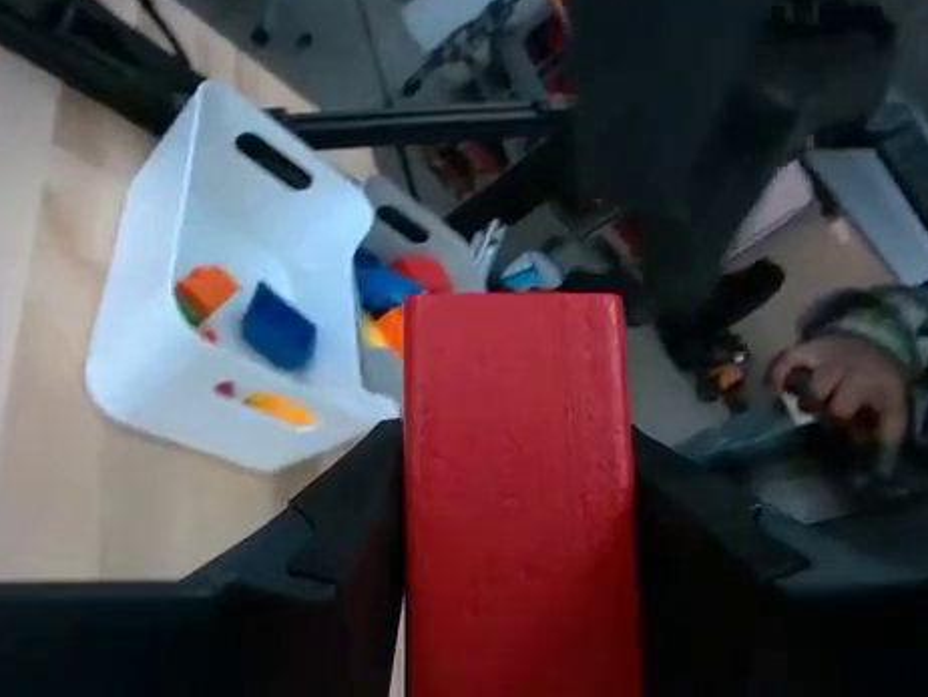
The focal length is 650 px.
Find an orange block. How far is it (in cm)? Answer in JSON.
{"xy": [207, 286], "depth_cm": 35.2}
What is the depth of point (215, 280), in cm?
35.7
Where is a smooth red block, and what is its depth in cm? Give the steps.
Location: (517, 406)
Opposite edges: (406, 498), (633, 493)
Apparent size = sqrt((633 - 406)**2 + (498 - 493)**2) = 227 px
Physical size ~ 2.9 cm
Depth = focal length * physical size / apparent size = 650 * 2.9 / 227 = 8.3 cm
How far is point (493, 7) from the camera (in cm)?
348.3
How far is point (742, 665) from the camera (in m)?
0.062
